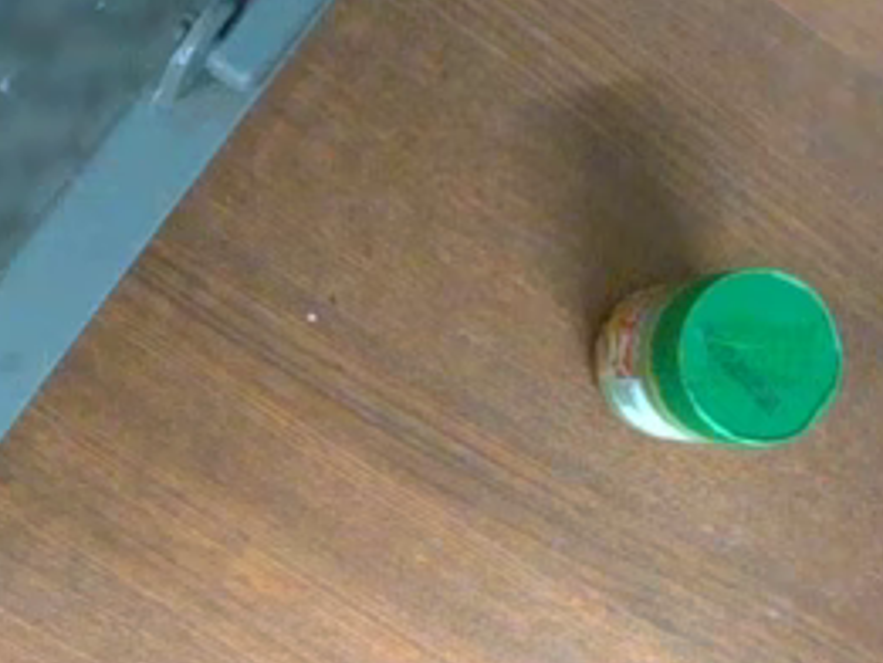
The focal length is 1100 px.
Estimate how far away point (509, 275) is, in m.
0.48
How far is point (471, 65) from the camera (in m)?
0.48
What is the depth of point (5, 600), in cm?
44.2
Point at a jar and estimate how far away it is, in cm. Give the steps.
Location: (722, 356)
Edge pixels: (597, 358), (840, 358)
Apparent span = 840 - 597 = 243 px
Actual span ≈ 9.5 cm
Depth = focal length × actual span / apparent span = 1100 × 9.5 / 243 = 43.0 cm
